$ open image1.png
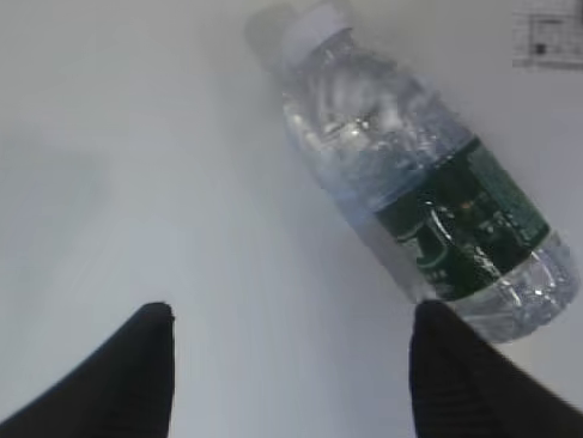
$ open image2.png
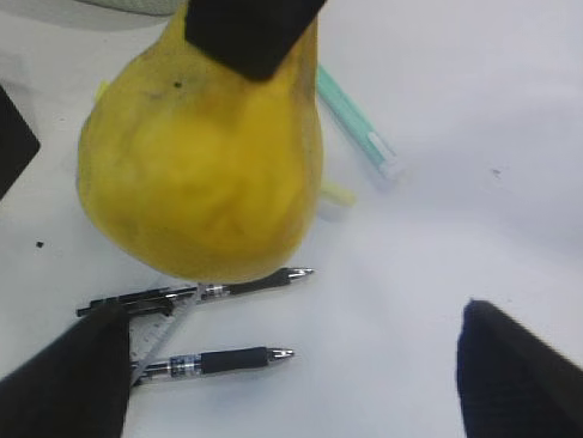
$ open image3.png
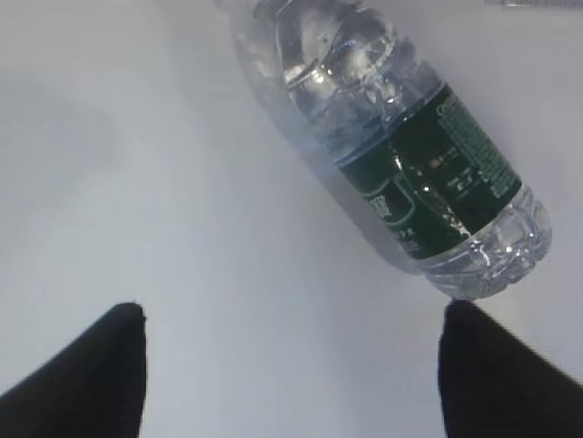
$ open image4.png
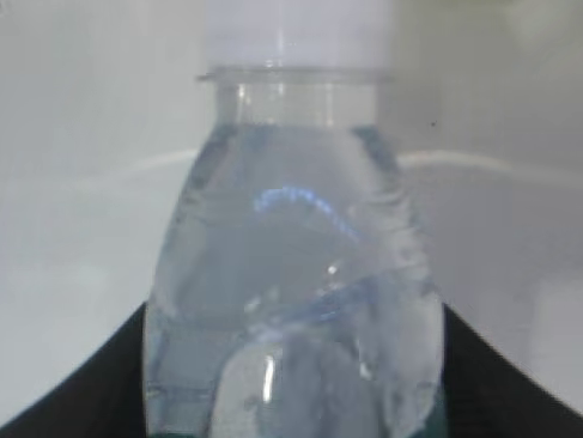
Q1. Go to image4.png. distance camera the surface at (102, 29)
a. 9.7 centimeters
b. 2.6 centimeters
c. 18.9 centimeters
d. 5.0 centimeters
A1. c

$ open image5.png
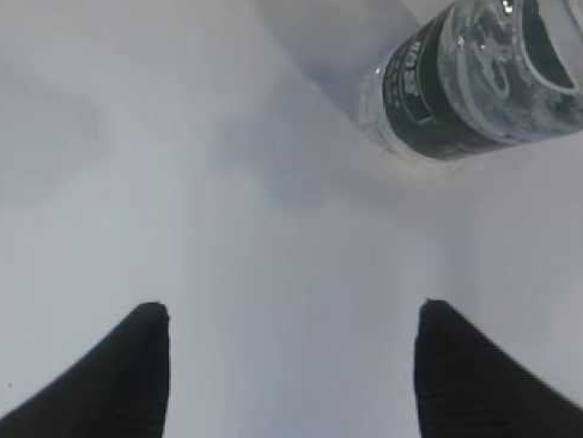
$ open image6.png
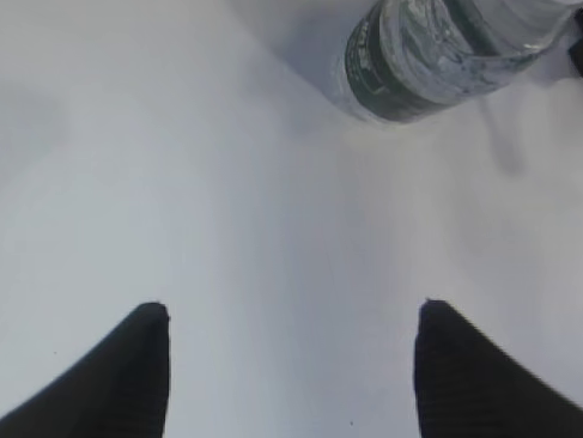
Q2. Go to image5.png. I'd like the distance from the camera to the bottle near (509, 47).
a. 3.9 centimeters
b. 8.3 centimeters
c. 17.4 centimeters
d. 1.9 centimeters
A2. c

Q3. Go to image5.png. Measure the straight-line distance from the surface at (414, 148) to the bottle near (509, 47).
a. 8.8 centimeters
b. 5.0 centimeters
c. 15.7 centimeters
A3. a

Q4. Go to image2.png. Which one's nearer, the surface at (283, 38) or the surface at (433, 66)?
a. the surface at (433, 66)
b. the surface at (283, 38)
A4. b

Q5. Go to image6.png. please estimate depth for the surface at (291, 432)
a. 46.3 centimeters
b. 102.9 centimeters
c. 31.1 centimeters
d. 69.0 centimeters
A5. c

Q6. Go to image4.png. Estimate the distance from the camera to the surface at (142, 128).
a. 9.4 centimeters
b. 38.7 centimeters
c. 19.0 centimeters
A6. c

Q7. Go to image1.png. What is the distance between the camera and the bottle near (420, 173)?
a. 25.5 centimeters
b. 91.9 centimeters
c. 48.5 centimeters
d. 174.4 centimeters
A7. a

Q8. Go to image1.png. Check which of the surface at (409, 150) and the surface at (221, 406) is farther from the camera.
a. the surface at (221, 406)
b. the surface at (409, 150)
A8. a

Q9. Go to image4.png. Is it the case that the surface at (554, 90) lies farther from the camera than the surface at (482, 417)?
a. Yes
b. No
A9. a

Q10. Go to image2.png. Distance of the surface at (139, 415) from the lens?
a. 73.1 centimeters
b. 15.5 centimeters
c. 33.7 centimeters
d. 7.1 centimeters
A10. c

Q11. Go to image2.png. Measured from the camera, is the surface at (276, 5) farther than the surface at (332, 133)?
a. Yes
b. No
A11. b

